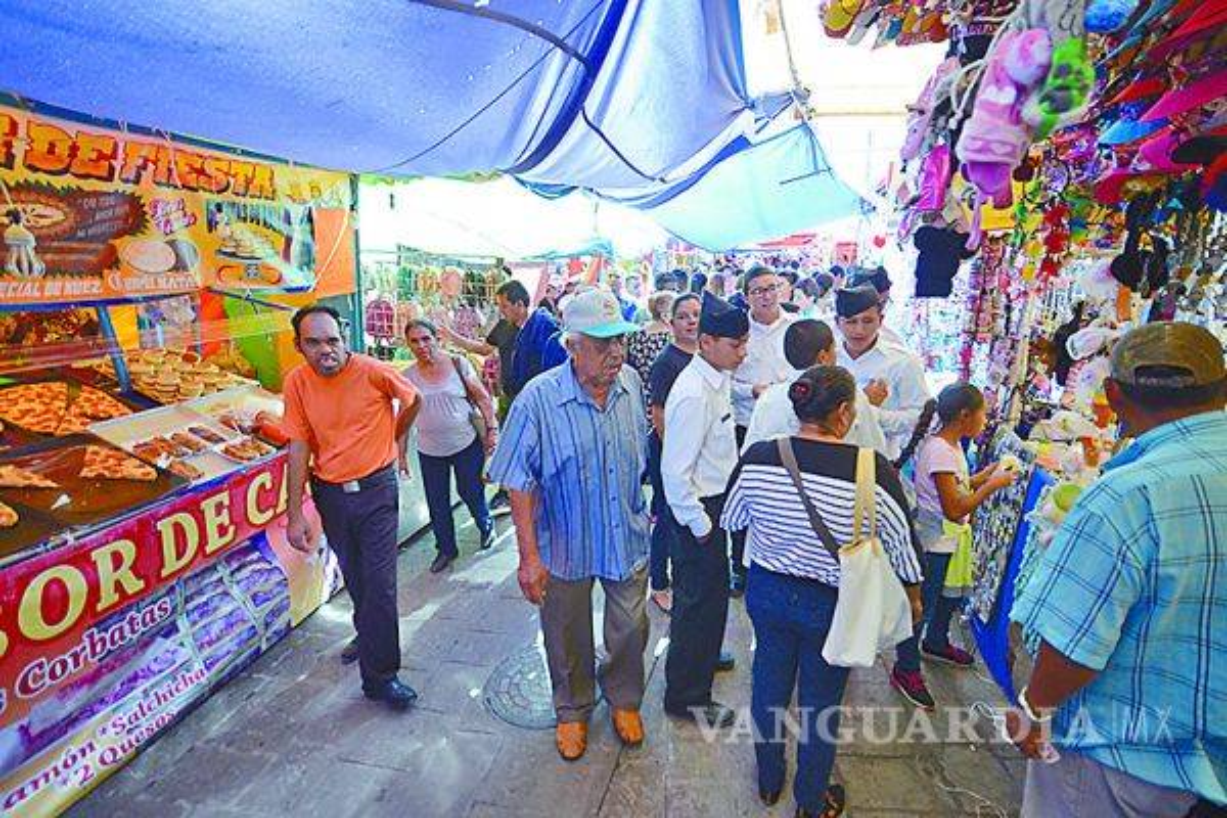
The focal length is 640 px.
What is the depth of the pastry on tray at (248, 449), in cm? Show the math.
Edge pixels: (219, 449), (271, 452)
Actual size ≈ 27.3 cm
Size in the image = √((271 - 219)² + (452 - 449)²) = 52 px
Distance = focal length × actual size / size in the image = 640 × 27.3 / 52 = 336.0 cm
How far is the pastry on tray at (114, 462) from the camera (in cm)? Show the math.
Edge pixels: (80, 467), (158, 473)
Actual size ≈ 32.8 cm
Size in the image = √((158 - 80)² + (473 - 467)²) = 78 px
Distance = focal length × actual size / size in the image = 640 × 32.8 / 78 = 269.1 cm
